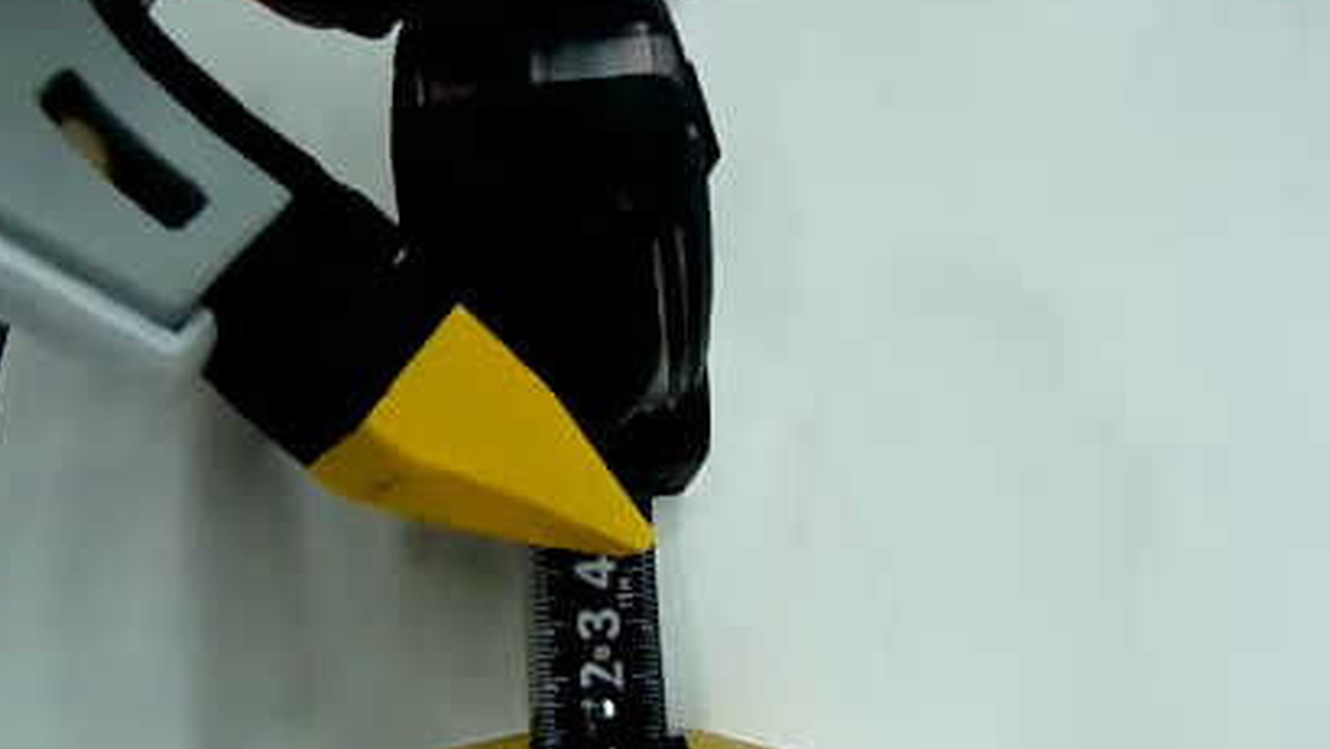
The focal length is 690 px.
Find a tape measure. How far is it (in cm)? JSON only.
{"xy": [601, 731], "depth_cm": 11.1}
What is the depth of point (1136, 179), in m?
0.17
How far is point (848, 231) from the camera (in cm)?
16.6
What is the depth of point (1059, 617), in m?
0.13
